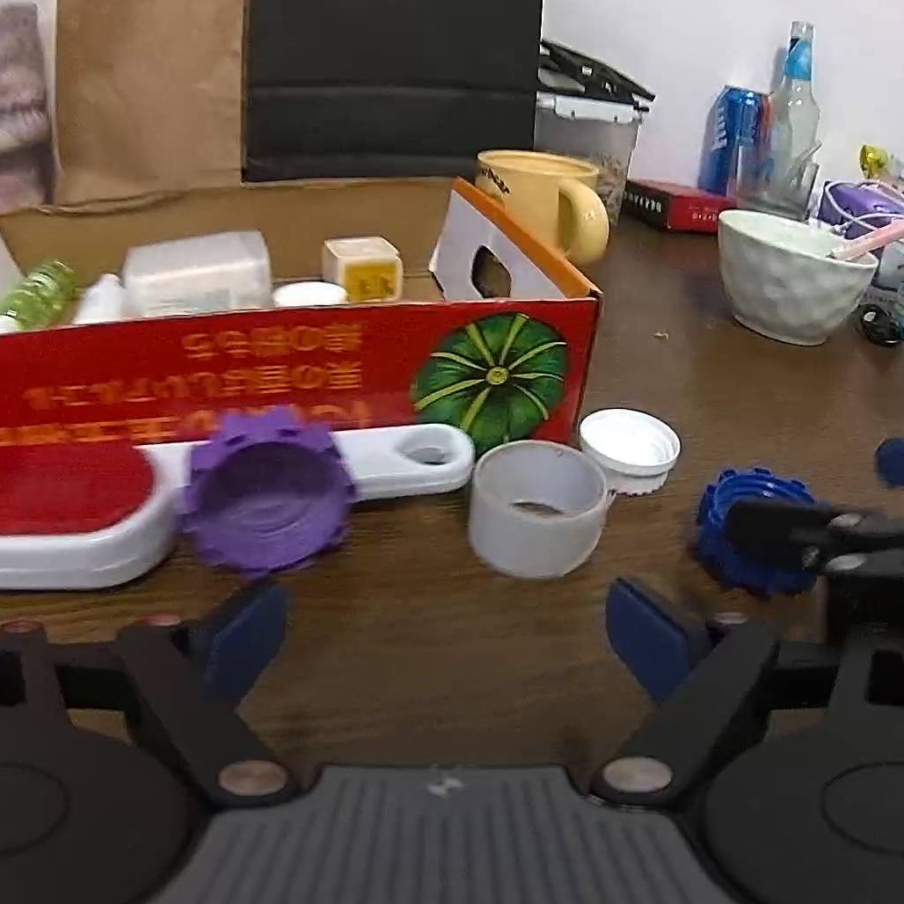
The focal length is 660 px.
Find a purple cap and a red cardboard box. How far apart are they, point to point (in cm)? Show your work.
Purple cap: pixel (267, 495), depth ≈ 19.3 cm
Red cardboard box: pixel (483, 348), depth ≈ 23.3 cm
Difference in the image plane ≈ 8.3 cm
Depth difference = 23.3 − 19.3 = 4.0 cm
Distance = √(difference in the image plane² + depth difference²) = √(8.3² + 4.0²) = 9.2 cm
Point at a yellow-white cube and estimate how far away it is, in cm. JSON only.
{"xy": [365, 265], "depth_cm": 38.1}
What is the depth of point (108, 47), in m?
0.492
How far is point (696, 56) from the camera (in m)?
0.630
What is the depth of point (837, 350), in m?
0.405
